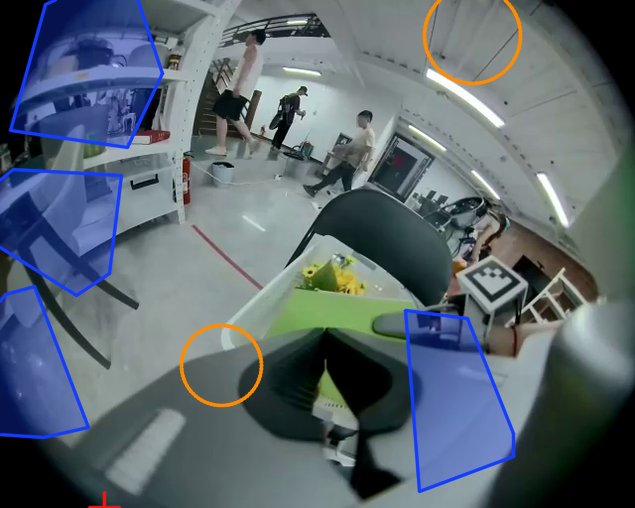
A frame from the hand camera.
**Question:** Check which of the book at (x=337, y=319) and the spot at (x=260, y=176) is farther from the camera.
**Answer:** spot at (x=260, y=176)

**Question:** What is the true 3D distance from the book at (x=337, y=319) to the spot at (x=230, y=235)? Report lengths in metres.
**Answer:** 1.18

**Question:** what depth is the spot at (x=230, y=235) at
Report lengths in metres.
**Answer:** 1.09

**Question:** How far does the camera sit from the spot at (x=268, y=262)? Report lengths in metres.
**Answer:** 1.07

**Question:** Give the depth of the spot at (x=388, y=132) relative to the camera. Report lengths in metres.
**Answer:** 3.37

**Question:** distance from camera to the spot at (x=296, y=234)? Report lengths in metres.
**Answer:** 1.49

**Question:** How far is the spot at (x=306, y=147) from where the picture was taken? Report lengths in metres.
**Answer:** 3.51

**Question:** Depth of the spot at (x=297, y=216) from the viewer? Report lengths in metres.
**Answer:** 1.76

